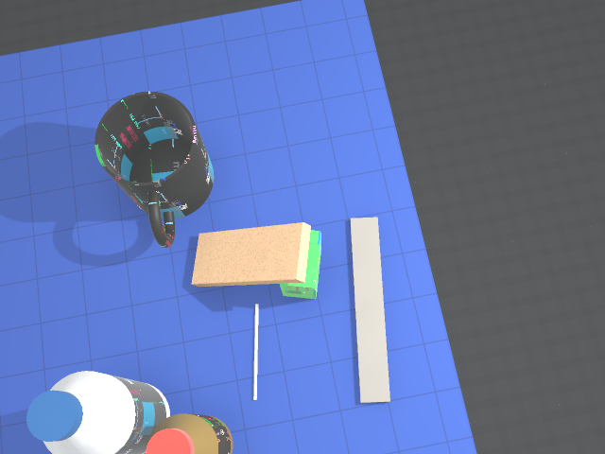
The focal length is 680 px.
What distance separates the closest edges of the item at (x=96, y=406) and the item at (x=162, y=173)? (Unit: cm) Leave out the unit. 11.3
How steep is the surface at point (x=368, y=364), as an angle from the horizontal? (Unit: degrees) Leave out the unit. 0
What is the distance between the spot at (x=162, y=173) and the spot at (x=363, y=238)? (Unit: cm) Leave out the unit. 20.1
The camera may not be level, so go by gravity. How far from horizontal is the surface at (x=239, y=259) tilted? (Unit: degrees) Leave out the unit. 34
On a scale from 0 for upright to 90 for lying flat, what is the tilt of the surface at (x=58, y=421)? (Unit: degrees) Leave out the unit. 90
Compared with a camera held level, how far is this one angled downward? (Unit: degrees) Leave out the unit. 74
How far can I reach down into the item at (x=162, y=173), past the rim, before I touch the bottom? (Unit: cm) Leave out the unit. 9.0
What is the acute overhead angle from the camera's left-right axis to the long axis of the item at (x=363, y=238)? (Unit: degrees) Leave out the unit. 88
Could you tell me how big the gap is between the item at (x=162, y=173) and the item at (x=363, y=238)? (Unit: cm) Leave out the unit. 13.5
